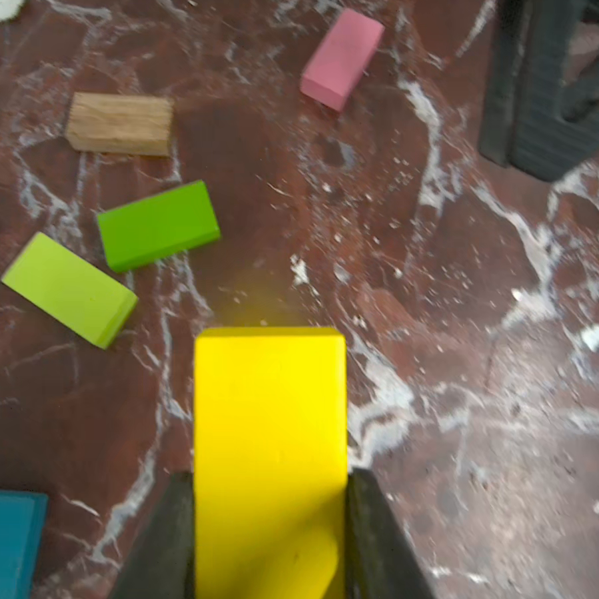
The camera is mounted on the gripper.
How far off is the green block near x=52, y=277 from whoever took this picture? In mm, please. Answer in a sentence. The distance from the camera to the green block near x=52, y=277 is 231 millimetres.
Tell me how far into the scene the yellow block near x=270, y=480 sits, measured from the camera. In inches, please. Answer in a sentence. The range from the camera to the yellow block near x=270, y=480 is 3 inches.
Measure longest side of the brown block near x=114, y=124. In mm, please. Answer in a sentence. The real-world length of the brown block near x=114, y=124 comes to approximately 60 millimetres.
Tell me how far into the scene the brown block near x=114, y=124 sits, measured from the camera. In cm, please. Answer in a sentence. Relative to the camera, the brown block near x=114, y=124 sits at a depth of 26 centimetres.
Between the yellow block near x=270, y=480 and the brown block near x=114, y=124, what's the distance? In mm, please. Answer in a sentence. distance from the yellow block near x=270, y=480 to the brown block near x=114, y=124 is roughly 226 millimetres
